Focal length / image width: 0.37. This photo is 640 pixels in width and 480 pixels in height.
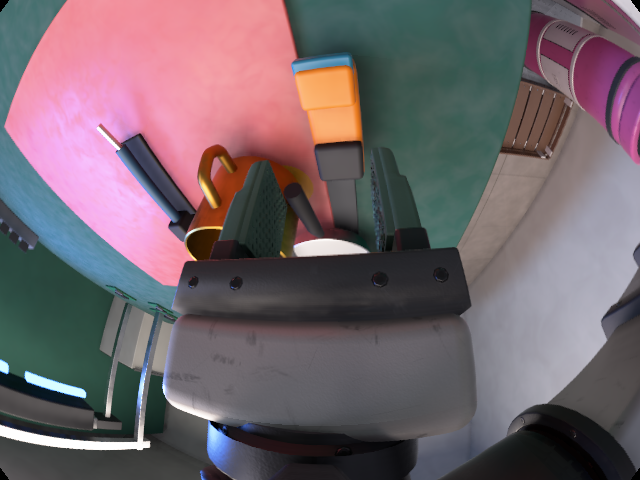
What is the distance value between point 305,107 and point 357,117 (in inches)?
2.25

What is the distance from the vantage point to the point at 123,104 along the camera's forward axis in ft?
0.659

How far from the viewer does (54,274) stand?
1.192m

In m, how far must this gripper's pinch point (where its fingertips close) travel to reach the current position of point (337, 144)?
0.106

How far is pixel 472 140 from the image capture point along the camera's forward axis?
236mm

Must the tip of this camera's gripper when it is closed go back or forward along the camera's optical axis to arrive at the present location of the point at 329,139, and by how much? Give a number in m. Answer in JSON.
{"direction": "forward", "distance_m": 0.088}

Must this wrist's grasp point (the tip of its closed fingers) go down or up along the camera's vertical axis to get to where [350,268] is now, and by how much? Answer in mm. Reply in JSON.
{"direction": "down", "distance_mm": 41}

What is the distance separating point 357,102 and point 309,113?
0.147ft

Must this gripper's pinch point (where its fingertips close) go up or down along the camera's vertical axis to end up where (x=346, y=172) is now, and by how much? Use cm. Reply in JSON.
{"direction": "up", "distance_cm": 3.6}

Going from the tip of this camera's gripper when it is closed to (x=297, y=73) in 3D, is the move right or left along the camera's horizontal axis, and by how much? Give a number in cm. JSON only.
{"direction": "left", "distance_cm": 1.8}

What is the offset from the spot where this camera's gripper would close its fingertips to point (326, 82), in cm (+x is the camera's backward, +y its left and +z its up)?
(-1.6, -0.2, 7.9)

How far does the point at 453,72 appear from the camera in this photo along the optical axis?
6.80 inches

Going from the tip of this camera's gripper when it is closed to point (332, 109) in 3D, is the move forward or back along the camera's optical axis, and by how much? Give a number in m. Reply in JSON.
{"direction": "forward", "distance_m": 0.062}

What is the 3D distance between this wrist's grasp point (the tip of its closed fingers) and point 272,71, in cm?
15.8

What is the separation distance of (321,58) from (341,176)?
0.414ft

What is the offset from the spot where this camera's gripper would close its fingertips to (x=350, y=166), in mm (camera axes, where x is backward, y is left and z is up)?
(-101, -28, 40)

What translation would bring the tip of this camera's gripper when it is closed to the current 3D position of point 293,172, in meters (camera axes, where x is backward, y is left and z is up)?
(-0.179, 0.038, 0.057)

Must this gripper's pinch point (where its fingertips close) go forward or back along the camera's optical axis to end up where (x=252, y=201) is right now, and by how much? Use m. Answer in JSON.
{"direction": "back", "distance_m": 0.028}

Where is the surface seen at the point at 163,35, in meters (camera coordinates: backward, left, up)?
(-0.140, 0.162, 0.212)

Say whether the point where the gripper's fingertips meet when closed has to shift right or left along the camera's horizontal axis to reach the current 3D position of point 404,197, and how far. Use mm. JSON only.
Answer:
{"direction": "right", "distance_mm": 30}
